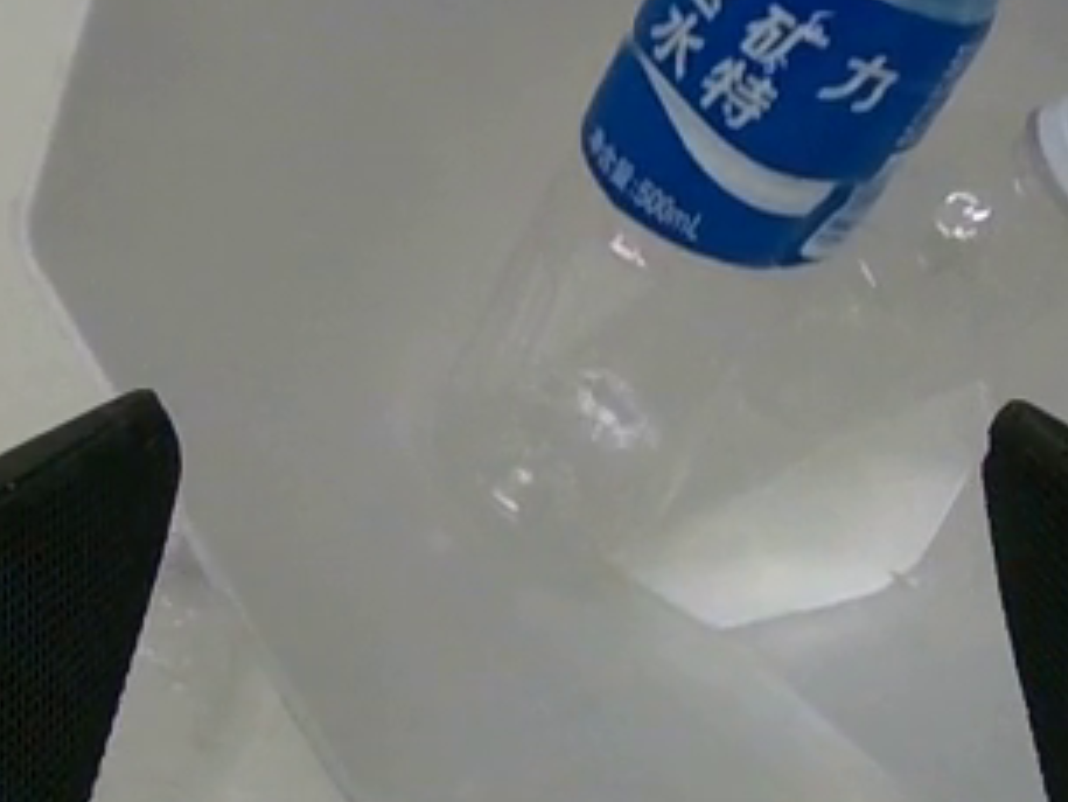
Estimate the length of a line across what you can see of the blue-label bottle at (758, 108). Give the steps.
Actual span ≈ 6.0 cm
Edges: (627, 28), (881, 183)
Apparent span = √((881 - 627)² + (183 - 28)²) = 298 px
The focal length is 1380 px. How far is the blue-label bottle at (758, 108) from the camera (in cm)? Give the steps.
Distance = focal length · actual span / apparent span = 1380 · 6.0 / 298 = 27.8 cm
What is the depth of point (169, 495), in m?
0.149
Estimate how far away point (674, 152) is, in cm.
27.3
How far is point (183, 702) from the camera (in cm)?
44.0
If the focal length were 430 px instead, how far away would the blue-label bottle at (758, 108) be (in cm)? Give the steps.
Distance = focal length · actual span / apparent span = 430 · 6.0 / 298 = 8.7 cm
